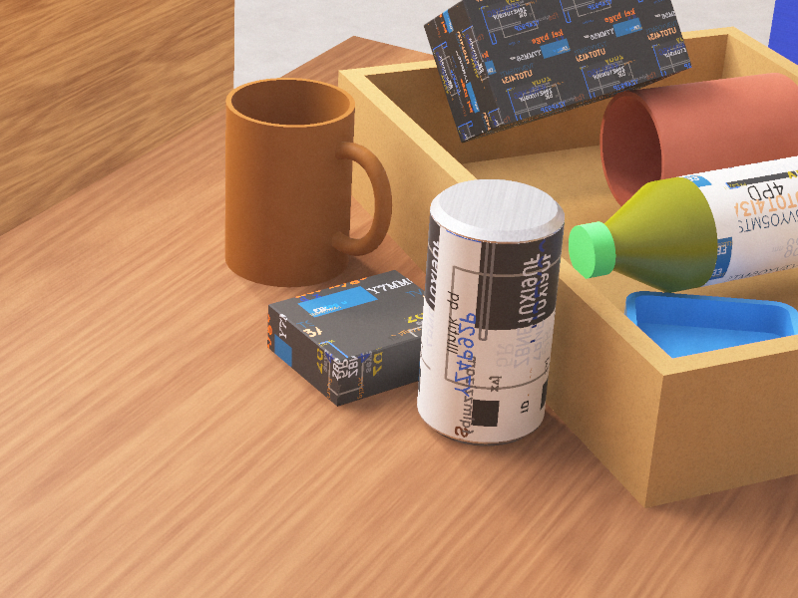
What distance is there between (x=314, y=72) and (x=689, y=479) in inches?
22.82

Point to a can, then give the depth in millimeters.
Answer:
(489, 310), 867 millimeters

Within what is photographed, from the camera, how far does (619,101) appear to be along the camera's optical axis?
1135 millimetres

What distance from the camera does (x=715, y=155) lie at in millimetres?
1103

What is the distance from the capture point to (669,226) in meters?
0.985

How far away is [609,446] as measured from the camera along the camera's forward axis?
35.08 inches

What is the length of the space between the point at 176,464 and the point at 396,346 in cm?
13.6

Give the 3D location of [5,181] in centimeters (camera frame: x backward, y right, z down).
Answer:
(-127.3, -27.9, -8.3)

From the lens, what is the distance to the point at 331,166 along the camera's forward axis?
1.022m

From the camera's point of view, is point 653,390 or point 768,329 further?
point 768,329

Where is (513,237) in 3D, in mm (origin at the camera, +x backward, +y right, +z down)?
(-851, 54, -29)

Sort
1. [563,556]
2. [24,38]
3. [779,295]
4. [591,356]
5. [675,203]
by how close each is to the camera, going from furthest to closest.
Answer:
[24,38] > [779,295] > [675,203] > [591,356] > [563,556]

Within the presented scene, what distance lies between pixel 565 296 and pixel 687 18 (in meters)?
3.339

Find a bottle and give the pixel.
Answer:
(698, 229)

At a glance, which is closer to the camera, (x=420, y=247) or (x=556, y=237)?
(x=556, y=237)

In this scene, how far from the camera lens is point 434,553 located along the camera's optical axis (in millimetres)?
828

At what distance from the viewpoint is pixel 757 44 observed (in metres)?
1.233

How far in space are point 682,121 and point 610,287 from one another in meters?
0.118

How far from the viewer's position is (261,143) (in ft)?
3.303
